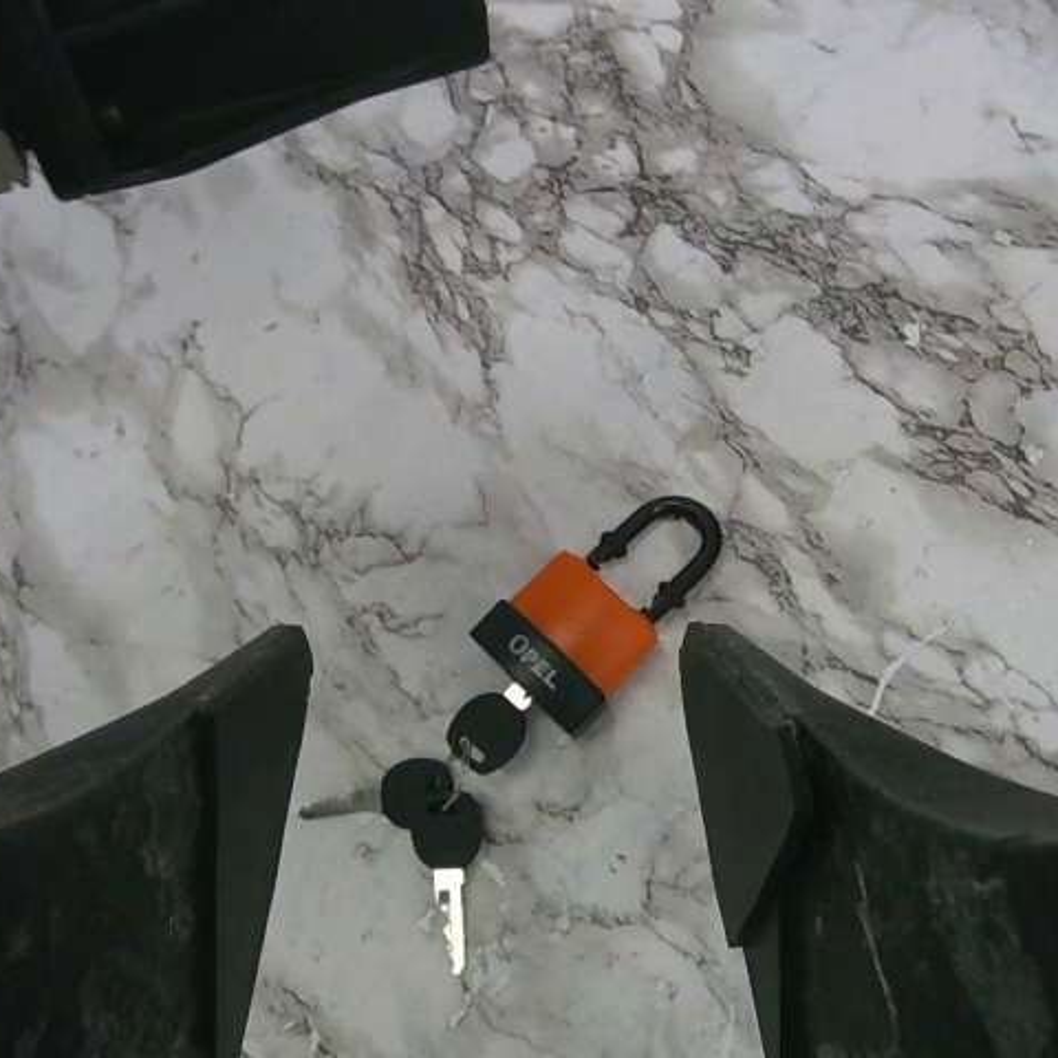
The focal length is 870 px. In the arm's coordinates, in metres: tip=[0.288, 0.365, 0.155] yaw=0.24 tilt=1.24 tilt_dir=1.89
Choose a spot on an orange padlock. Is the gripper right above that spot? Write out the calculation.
Orange padlock: pixel (567, 638)
Going straight down, the gripper lands at: (596, 731)
Error right in the picture ≈ -0.007 m
Error up in the picture ≈ 0.027 m
Picture right, in the arm's axes = (cos(yaw), sin(yaw)) = (cos(0.24), sin(0.24)) = (0.971, 0.238)
Picture up, in the arm's axes = (-sin(yaw), cos(yaw)) = (-0.238, 0.971)
Move = error right × picture right + error up × picture up = -0.007 × (0.971, 0.238) + 0.027 × (-0.238, 0.971) = (-0.013, 0.025) m
Target = tip + move = (0.288, 0.365) + (-0.013, 0.025) = (0.275, 0.390) m
Distance to move = √((-0.013)² + 0.025²) = 0.028 m
Lined up (within 0.02 m)? 0.028 ≥ 0.02, so no
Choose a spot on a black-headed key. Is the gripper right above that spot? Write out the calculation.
Black-headed key: pixel (415, 787)
Going straight down, the gripper lands at: (596, 731)
Error right in the picture ≈ -0.059 m
Error up in the picture ≈ -0.014 m
Picture right, in the arm's axes = (cos(yaw), sin(yaw)) = (cos(0.24), sin(0.24)) = (0.971, 0.238)
Picture up, in the arm's axes = (-sin(yaw), cos(yaw)) = (-0.238, 0.971)
Move = error right × picture right + error up × picture up = -0.059 × (0.971, 0.238) + (-0.014) × (-0.238, 0.971) = (-0.054, -0.028) m
Target = tip + move = (0.288, 0.365) + (-0.054, -0.028) = (0.234, 0.337) m
Distance to move = √((-0.054)² + (-0.028)²) = 0.061 m
Lined up (within 0.02 m)? 0.061 ≥ 0.02, so no
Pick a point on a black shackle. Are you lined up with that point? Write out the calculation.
Black shackle: pixel (671, 508)
Going straight down, the gripper lands at: (596, 731)
Error right in the picture ≈ 0.026 m
Error up in the picture ≈ 0.073 m
Picture right, in the arm's axes = (cos(yaw), sin(yaw)) = (cos(0.24), sin(0.24)) = (0.971, 0.238)
Picture up, in the arm's axes = (-sin(yaw), cos(yaw)) = (-0.238, 0.971)
Move = error right × picture right + error up × picture up = 0.026 × (0.971, 0.238) + 0.073 × (-0.238, 0.971) = (0.008, 0.077) m
Target = tip + move = (0.288, 0.365) + (0.008, 0.077) = (0.296, 0.442) m
Distance to move = √(0.008² + 0.077²) = 0.077 m
Lined up (within 0.02 m)? 0.077 ≥ 0.02, so no
